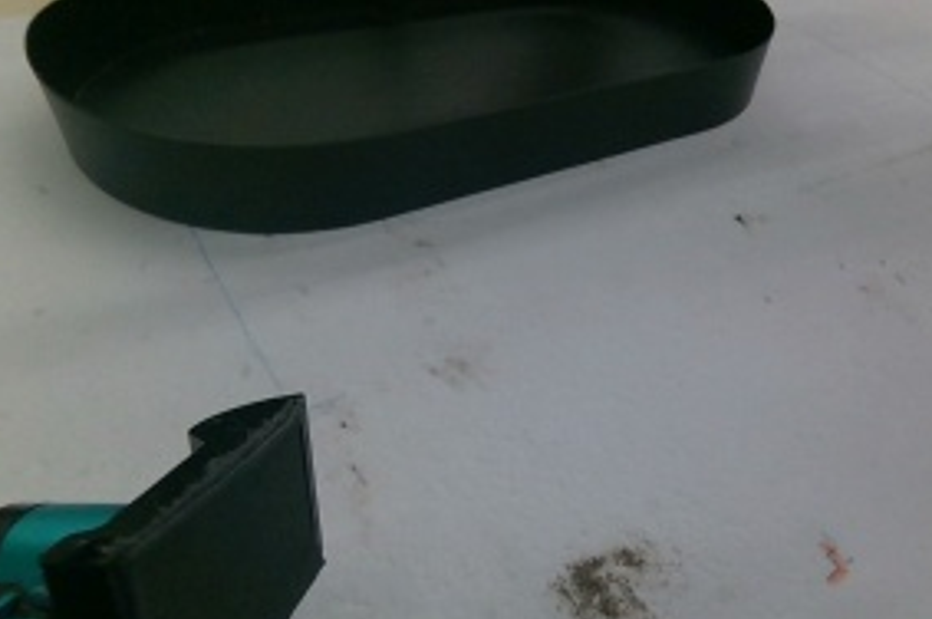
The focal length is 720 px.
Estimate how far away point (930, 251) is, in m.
0.264
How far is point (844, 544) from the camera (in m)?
0.175
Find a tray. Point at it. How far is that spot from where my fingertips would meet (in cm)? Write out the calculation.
Where the fingertips would meet: pixel (624, 439), depth ≈ 11.4 cm
Tray: pixel (294, 113), depth ≈ 27.5 cm
Forward = object depth - fingertip depth = 27.5 - 11.4 = 16.1 cm
Right of the fingertips ≈ -11.4 cm
Down from the fingertips ≈ -11.5 cm
Distance = sqrt(forward^2 + right^2 + down^2) = sqrt(16.1^2 + (-11.4)^2 + (-11.5)^2) = 22.8 cm
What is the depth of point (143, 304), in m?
0.201
